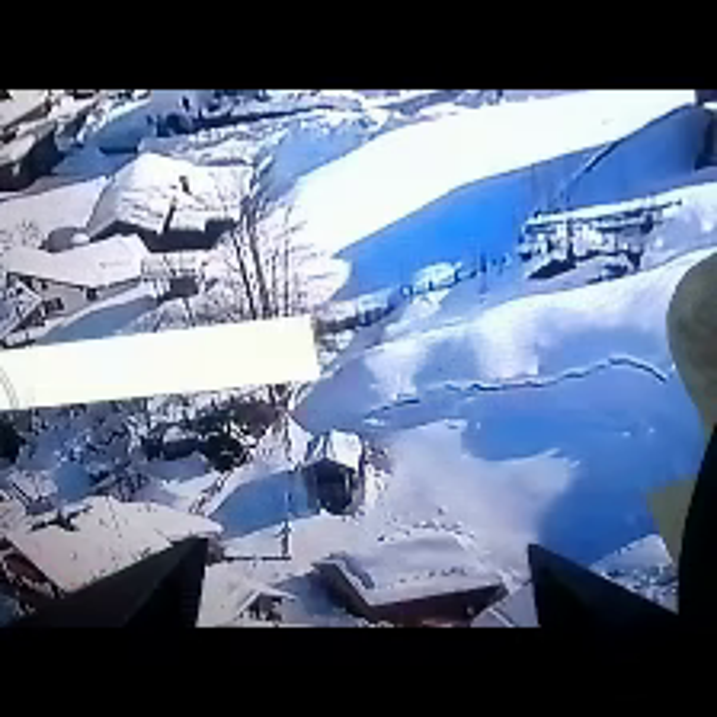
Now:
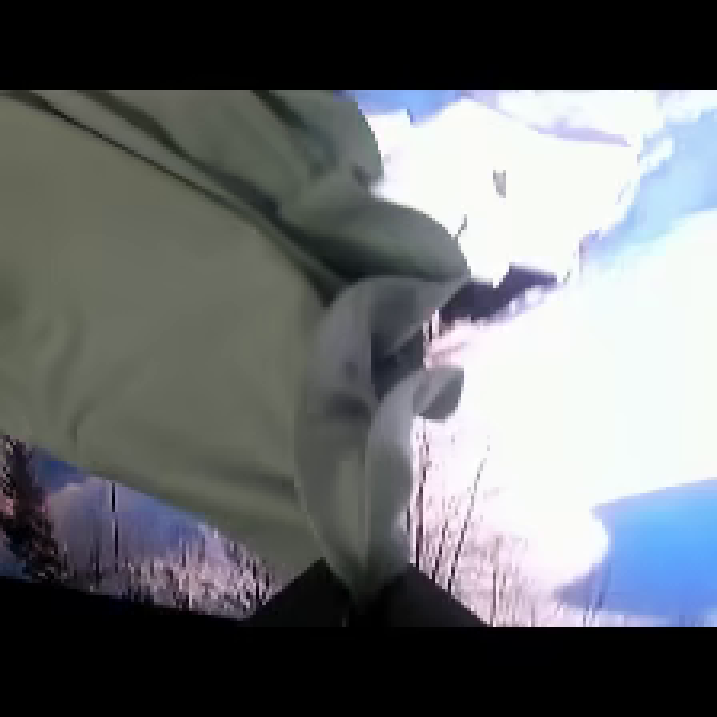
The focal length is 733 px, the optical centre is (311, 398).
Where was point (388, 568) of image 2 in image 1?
on the gripper
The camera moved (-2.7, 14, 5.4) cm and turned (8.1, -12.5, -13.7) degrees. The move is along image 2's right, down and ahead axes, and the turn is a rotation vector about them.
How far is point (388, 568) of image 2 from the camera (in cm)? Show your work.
Match in image 1: it moves with the camera, so can't triangulate
Estimated depth ~ 14.2 cm
